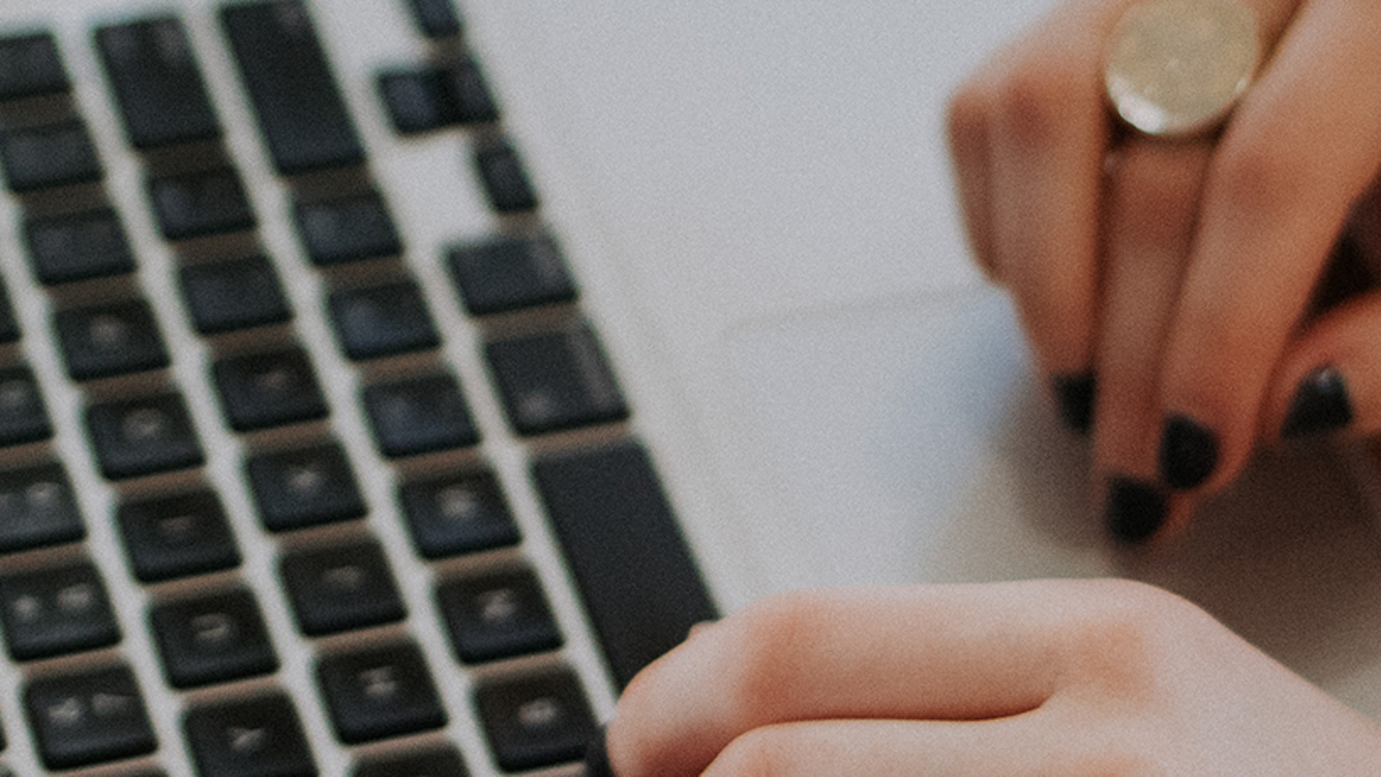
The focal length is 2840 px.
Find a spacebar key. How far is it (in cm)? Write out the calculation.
Position in the image: (621, 551)
Edge pixels: (584, 450), (661, 652)
Apparent size = sqrt((661 - 584)**2 + (652 - 450)**2) = 216 px
Real size ~ 2.9 cm
Distance = focal length * real size / apparent size = 2840 * 2.9 / 216 = 38.1 cm
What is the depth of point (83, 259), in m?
0.394
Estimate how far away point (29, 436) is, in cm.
37.6
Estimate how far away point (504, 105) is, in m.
0.430
